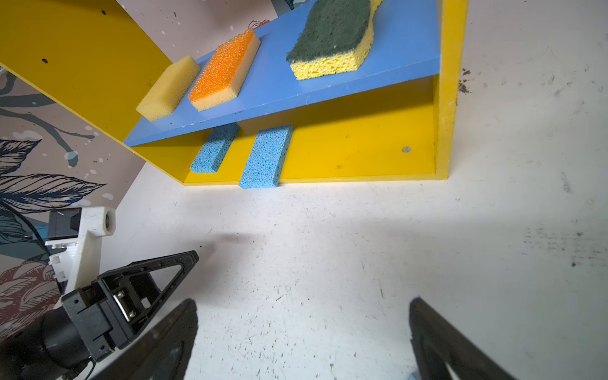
You're trying to reach the blue sponge at 269,151. Move left or right? Return JSON. -> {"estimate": "left"}
What's the approach-axis offset to the orange-topped at 218,85 from the fingertips, in centimetres? Return JSON. -> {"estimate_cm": 21.1}
What's the left-right separation from the fingertips to the orange-topped at 218,85, in centimetres? Return JSON. Use signs: + is right. -> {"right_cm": -10.1}
How far above or below the gripper's pointing line does the orange-topped at 218,85 sit in the in-hand camera, in centimetres? Return JSON. Positive means up. -> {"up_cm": 7.7}
How far forward of the tool tip is the blue sponge at 269,151, along the tool axis, in centimetres? Return JSON. -> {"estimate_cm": 30.1}
